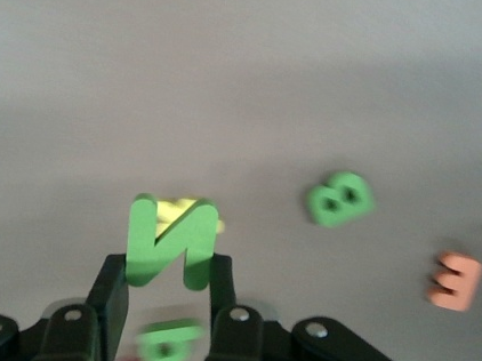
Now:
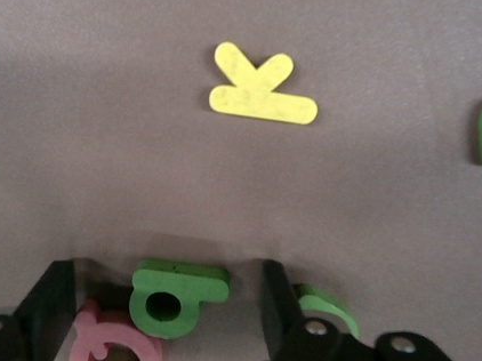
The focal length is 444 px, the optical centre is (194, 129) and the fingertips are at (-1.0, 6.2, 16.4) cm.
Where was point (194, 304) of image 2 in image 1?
[181, 345]
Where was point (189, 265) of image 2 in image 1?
[175, 322]
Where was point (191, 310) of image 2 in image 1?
[180, 348]
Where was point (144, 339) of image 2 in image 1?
out of view
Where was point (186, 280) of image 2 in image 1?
[174, 332]
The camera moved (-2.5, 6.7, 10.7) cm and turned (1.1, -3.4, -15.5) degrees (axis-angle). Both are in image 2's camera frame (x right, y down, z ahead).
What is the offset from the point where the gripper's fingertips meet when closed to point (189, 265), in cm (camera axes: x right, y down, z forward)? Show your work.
In image 1: (175, 322)
Lens distortion: small
Without the rotation = (175, 322) rotated by (-1.1, 3.4, 15.5) degrees = (149, 323)
Shift in y = 323 − 265 = 58 px
Pixels from centre = 323 − 129 = 194 px
Depth = (focal length × move down − pixels from centre × move ahead) / shift = (444 × 6.7 − 194 × 10.7) / 58 = (2974.8 − 2075.8) / 58 = 899 / 58 = 15.5 cm
Right of the camera = (x − centre x) × depth / focal length = (189 − 194) × 15.5 / 444 = -0.2 cm
Down from the camera = (y − centre y) × depth / focal length = (265 − 129) × 15.5 / 444 = 4.7 cm
Offset = (right, down, depth) − fingertips = (-0.2, 4.7, 15.5) − (-1.0, 6.2, 16.4) = (0.8, -1.5, -0.9) cm
Is that point where the fingertips would close? maybe
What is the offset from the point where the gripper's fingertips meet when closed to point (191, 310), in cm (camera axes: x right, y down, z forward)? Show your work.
In image 1: (180, 348)
Lens distortion: small
Without the rotation = (180, 348) rotated by (-1.1, 3.4, 15.5) degrees = (147, 349)
Shift in x = 147 − 191 = -44 px
Pixels from centre = 147 − 194 = -47 px
Depth = (focal length × move right − pixels from centre × move ahead) / shift = (444 × (-2.5) − (-47) × 10.7) / (-44) = (-1110 − (-502.9)) / (-44) = -607.1 / (-44) = 13.8 cm
Right of the camera = (x − centre x) × depth / focal length = (191 − 194) × 13.8 / 444 = -0.1 cm
Down from the camera = (y − centre y) × depth / focal length = (310 − 129) × 13.8 / 444 = 5.6 cm
Offset = (right, down, depth) − fingertips = (-0.1, 5.6, 13.8) − (-1.0, 6.2, 16.4) = (0.9, -0.6, -2.6) cm
Is that point where the fingertips would close? maybe
